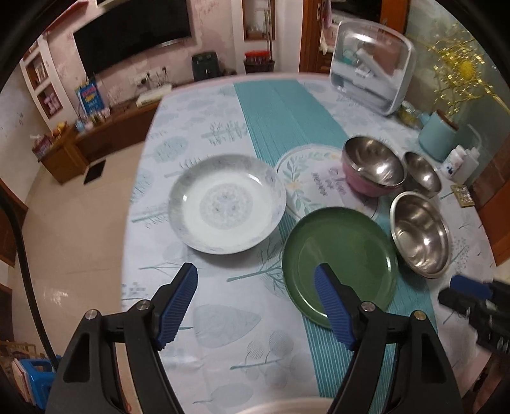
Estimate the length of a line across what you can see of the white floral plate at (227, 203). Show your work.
Physical size ~ 17.3 cm
Edge pixels: (168, 204), (285, 204)
Size in the image = 285 - 168 = 117 px
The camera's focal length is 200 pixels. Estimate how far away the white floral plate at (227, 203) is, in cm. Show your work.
Distance from the camera = focal length * physical size / size in the image = 200 * 17.3 / 117 = 29.6 cm
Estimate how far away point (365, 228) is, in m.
0.262
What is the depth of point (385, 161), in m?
0.289
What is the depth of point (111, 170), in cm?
142.7
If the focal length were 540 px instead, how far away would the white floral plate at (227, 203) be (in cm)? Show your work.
Distance from the camera = focal length * physical size / size in the image = 540 * 17.3 / 117 = 79.8 cm
